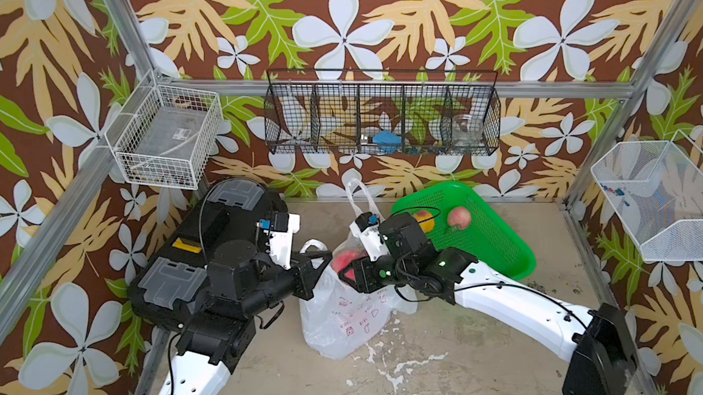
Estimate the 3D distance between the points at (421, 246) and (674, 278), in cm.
62.8
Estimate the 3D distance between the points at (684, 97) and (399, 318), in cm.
80.5
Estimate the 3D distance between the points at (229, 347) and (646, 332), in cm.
97.3
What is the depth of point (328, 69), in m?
0.93
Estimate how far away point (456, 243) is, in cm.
111.4
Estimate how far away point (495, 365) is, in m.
0.91
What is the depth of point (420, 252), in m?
0.63
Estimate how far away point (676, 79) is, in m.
0.83
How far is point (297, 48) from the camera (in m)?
0.89
